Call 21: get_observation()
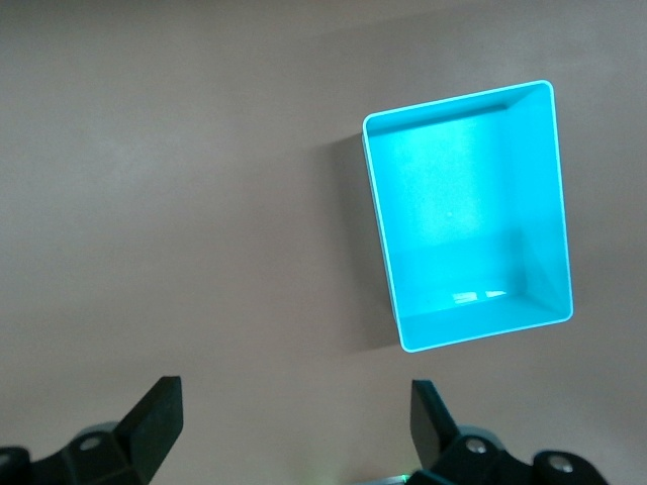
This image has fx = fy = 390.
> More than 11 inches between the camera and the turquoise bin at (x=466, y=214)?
Yes.
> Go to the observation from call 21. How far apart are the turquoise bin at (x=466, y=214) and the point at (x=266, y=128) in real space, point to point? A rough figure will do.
Approximately 13 inches.
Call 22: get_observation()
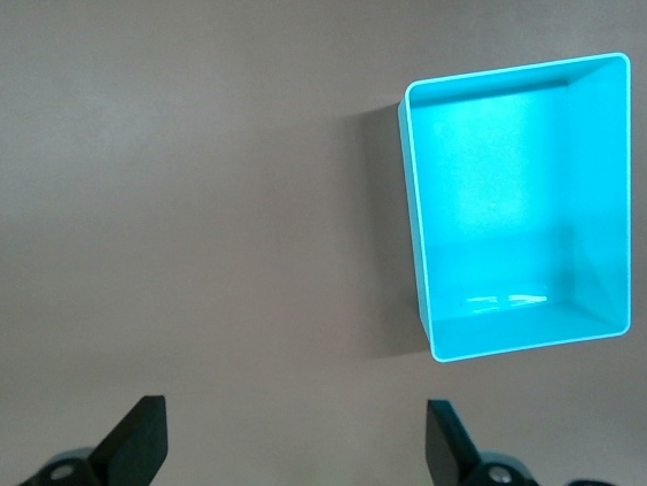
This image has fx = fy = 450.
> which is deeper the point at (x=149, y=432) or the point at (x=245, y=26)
The point at (x=245, y=26).
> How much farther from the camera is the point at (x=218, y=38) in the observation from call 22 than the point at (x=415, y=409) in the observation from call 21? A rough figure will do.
16 inches.
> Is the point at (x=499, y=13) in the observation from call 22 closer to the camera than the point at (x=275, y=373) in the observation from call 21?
Yes.
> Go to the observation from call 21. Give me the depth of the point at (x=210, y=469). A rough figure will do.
Approximately 26 inches.
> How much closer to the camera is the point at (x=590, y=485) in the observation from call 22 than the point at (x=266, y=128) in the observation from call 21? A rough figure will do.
19 inches.
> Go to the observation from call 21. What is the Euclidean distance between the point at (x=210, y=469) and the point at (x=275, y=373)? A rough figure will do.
Approximately 8 inches.
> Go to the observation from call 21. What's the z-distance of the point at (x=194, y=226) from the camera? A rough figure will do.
Approximately 24 inches.
